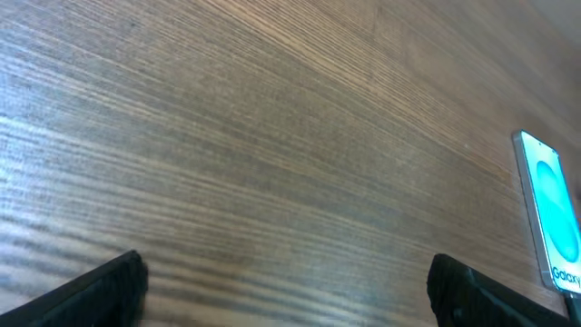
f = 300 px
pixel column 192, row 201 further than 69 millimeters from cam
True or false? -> True
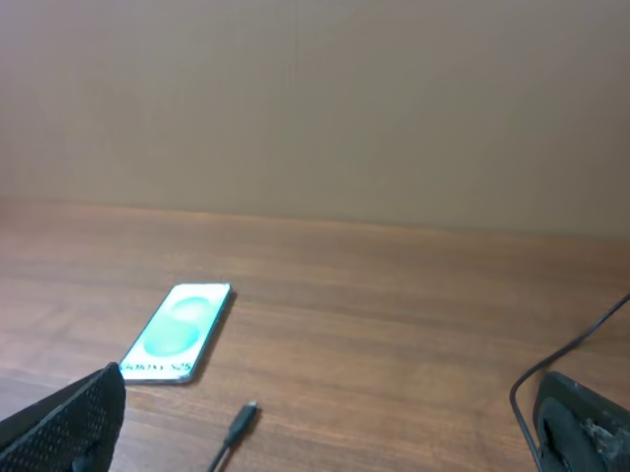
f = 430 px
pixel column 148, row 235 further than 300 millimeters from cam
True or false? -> True
